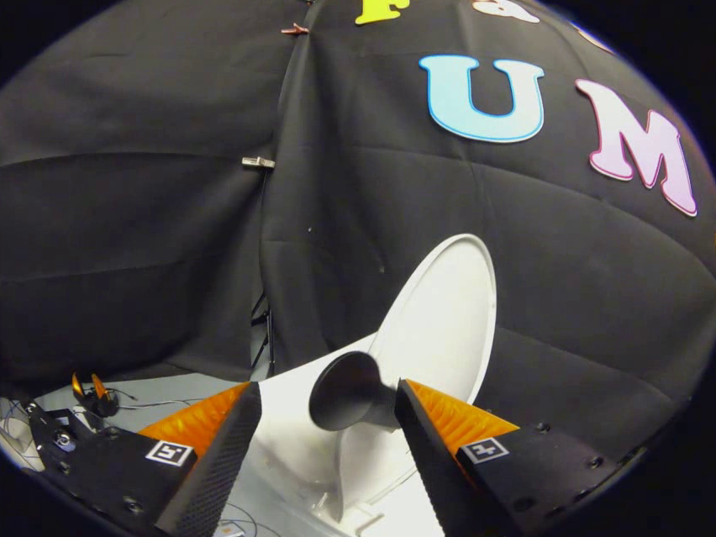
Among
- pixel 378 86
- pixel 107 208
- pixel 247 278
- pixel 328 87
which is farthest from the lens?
pixel 247 278

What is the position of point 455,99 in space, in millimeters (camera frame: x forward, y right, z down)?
(544, 261, -494)

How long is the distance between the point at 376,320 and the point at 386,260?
0.221 meters

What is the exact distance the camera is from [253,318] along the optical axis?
1.106 m

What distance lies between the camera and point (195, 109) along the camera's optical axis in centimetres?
54.9

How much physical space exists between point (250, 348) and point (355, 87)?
4.143ft

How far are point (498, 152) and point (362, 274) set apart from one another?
55.9 centimetres

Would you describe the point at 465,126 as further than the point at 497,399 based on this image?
No

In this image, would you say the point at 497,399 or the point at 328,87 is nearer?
the point at 497,399

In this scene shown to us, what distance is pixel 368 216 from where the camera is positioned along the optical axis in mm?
790

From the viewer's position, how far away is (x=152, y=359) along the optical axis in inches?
32.69

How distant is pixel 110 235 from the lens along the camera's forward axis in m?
0.532

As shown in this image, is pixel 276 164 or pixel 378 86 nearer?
pixel 378 86

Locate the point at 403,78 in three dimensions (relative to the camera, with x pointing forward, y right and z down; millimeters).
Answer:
(600, 150, -626)

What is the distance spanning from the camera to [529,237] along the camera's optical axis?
1.732ft

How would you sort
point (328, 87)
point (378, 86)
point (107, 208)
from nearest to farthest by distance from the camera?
point (107, 208) → point (378, 86) → point (328, 87)

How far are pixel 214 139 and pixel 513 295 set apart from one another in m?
0.935

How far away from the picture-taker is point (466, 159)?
0.578 meters

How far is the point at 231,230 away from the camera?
85.4 centimetres

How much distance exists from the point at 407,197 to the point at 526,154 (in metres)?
0.344

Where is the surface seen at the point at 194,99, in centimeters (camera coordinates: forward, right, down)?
(52.6, -43.8, -55.8)

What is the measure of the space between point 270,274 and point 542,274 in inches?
35.05

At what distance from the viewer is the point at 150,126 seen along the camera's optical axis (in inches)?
18.81
